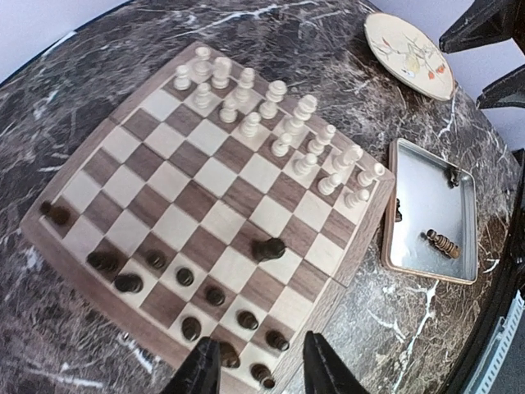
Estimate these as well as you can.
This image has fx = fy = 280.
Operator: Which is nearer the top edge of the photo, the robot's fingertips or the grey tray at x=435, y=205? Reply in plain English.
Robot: The grey tray at x=435, y=205 is nearer the top of the photo than the robot's fingertips.
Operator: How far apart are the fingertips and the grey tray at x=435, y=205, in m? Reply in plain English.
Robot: Measured at the fingertips, my distance to the grey tray at x=435, y=205 is 0.34 m.
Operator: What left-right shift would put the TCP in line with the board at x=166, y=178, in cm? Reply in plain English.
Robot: Laterally, the board at x=166, y=178 lies away from the gripper tips by 8 cm left.
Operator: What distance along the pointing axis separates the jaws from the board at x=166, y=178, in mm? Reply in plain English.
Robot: The along-axis distance from the fingertips to the board at x=166, y=178 works out to 167 mm.
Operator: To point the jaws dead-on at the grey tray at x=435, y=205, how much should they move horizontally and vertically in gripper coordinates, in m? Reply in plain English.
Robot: Aligning the claw with the grey tray at x=435, y=205 in the gripper frame takes 0.24 m right and 0.06 m down.
